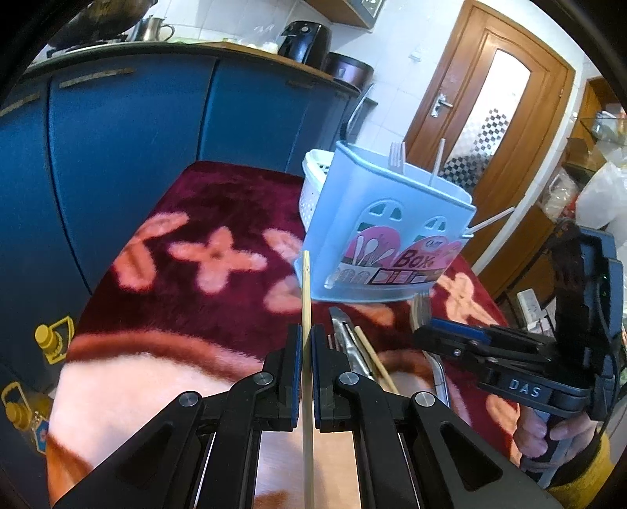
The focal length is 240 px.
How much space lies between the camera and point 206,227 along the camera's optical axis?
0.266 metres

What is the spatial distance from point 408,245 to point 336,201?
3.14 inches

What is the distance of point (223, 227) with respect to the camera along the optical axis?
275 mm

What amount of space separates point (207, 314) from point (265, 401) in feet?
0.419

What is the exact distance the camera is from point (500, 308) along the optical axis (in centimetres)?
48.0

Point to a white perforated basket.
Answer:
[316, 184]

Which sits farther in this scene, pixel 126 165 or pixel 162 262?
pixel 126 165

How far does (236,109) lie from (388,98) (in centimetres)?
118.4

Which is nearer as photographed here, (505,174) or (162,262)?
(162,262)

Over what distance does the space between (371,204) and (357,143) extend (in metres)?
1.565

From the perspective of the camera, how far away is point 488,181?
1156 millimetres

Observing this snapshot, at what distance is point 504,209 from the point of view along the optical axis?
116.5cm

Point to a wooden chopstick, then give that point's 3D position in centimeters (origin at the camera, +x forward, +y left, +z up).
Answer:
[307, 298], at (13.8, 0.1, -1.7)

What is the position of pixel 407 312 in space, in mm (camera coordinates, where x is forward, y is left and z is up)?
(258, -113, -51)

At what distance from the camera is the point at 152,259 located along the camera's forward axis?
0.671ft

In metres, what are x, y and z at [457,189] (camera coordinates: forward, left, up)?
(0.254, -0.189, 0.099)

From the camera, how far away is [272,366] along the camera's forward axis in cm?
9.1

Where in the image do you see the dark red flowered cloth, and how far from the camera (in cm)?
[220, 219], 28.3 cm

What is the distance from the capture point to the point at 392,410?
6.6 cm

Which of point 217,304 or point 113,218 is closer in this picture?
point 217,304
